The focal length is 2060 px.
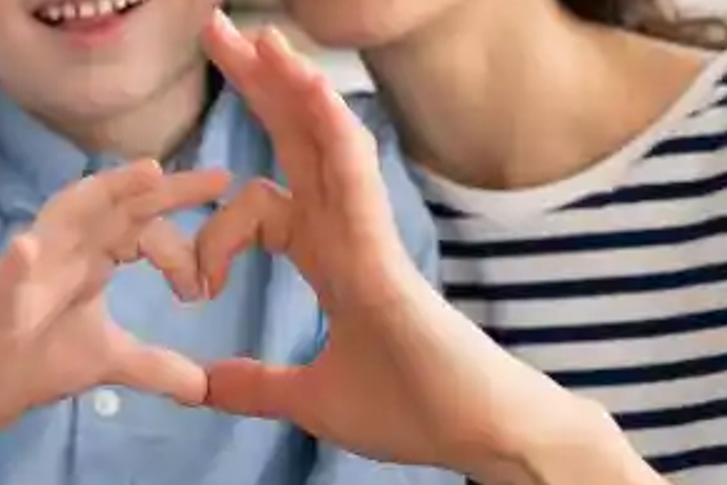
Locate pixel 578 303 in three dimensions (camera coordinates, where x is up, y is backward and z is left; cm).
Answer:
(-4, -122, -13)

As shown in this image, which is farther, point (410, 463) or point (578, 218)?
point (578, 218)

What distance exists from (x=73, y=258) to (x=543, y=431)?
9.1 inches

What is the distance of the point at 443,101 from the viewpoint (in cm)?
128

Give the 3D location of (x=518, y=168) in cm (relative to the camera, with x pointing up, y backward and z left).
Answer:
(5, -127, -10)

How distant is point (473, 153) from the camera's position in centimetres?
129

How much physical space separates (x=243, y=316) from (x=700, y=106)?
0.30m

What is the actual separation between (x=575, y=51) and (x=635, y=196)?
0.40ft

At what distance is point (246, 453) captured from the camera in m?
1.17

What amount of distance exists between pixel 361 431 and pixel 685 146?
1.07ft

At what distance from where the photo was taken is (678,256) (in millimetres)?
1202

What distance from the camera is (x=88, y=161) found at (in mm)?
1232

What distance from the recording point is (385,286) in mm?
918

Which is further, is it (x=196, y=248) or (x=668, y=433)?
(x=668, y=433)

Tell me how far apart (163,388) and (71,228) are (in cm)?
11

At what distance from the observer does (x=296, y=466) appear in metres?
1.20

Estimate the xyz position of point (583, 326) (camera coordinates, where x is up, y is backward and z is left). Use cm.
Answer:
(-5, -122, -13)

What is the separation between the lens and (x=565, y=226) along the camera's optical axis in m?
1.23

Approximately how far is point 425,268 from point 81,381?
0.31m

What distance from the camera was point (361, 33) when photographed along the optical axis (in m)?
1.19

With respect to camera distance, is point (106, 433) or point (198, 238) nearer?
point (198, 238)
